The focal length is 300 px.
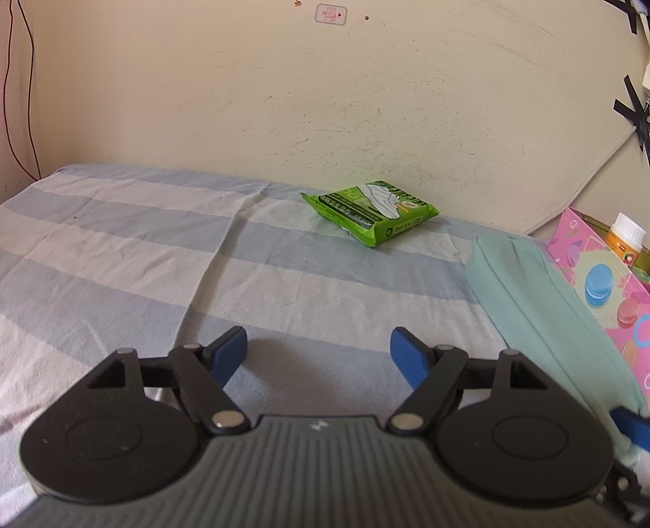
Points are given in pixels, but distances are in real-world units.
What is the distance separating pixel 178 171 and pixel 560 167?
0.533m

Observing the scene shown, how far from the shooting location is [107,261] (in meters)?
0.201

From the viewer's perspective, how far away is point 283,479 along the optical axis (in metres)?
0.045

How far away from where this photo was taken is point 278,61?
294mm

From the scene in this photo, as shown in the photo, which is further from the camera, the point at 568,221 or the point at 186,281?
the point at 568,221

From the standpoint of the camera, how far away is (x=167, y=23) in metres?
0.260

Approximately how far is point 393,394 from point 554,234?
367 mm

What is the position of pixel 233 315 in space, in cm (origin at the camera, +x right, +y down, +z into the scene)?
(-5.2, 3.3, 18.1)

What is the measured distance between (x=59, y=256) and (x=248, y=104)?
10.59 inches

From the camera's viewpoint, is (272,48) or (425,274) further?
(272,48)

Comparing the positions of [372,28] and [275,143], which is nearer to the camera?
[372,28]

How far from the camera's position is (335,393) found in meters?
0.146

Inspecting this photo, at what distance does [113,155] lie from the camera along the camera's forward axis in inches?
14.77

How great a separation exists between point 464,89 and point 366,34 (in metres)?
0.130

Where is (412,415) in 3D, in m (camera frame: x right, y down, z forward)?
(0.022, 0.035, 0.061)

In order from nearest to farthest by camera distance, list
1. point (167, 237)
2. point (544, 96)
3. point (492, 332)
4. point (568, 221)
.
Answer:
point (492, 332) < point (167, 237) < point (544, 96) < point (568, 221)

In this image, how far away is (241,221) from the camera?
27.7 cm

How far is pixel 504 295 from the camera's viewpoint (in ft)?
0.653

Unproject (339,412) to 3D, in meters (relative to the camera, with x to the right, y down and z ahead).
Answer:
(0.011, 0.075, 0.137)

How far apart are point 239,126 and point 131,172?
169 millimetres

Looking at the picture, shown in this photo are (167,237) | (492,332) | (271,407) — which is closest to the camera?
(271,407)

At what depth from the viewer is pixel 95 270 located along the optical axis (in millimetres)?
190

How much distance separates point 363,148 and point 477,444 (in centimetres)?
34.7
